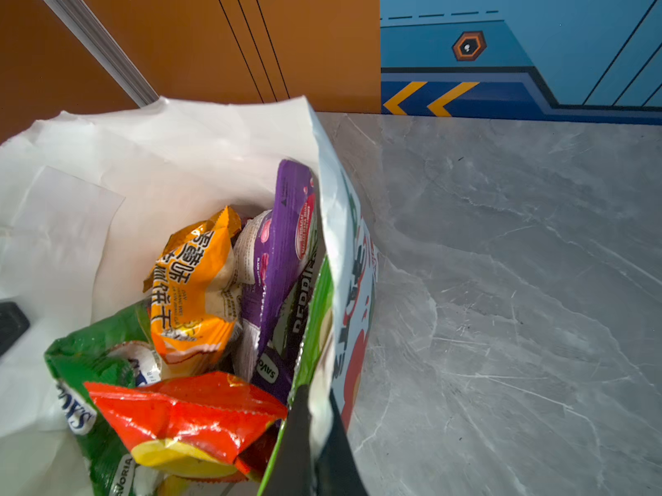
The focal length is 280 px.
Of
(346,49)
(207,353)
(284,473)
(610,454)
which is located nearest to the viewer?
(284,473)

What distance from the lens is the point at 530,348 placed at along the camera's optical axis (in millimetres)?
370

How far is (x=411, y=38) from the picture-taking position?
1.452ft

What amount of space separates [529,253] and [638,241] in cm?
12.8

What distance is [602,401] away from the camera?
0.340 metres

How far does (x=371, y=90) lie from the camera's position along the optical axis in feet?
1.775

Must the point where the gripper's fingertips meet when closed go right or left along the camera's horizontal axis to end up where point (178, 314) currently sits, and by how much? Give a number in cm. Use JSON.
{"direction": "left", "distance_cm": 6.7}

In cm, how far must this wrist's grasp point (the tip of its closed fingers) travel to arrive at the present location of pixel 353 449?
32.3

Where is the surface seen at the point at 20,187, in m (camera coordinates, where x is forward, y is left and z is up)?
(0.127, 0.154, 0.028)

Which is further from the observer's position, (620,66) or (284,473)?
(620,66)

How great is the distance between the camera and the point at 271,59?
1.753ft

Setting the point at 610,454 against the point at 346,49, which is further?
the point at 346,49

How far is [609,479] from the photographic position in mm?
316

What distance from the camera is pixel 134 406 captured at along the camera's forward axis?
0.092 m

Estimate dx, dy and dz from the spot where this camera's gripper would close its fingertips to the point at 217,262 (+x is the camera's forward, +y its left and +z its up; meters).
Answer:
(0.059, 0.058, 0.041)

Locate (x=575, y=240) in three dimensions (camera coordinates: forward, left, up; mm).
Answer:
(409, -338, 10)

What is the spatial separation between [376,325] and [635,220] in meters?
0.377

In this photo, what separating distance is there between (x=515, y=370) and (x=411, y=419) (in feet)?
0.463

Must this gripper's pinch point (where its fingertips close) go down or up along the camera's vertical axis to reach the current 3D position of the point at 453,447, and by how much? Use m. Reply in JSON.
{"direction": "down", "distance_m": 0.171}

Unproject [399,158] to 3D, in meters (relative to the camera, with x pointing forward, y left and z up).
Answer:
(0.513, -0.122, 0.154)

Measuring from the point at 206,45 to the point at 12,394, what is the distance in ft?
2.039

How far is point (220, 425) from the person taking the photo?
0.298ft

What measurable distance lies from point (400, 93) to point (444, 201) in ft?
0.722

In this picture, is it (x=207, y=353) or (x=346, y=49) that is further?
(x=346, y=49)

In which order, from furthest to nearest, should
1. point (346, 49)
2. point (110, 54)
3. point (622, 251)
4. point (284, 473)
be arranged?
point (110, 54), point (346, 49), point (622, 251), point (284, 473)

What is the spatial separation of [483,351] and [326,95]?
0.514 metres

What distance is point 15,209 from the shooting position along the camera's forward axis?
127 mm
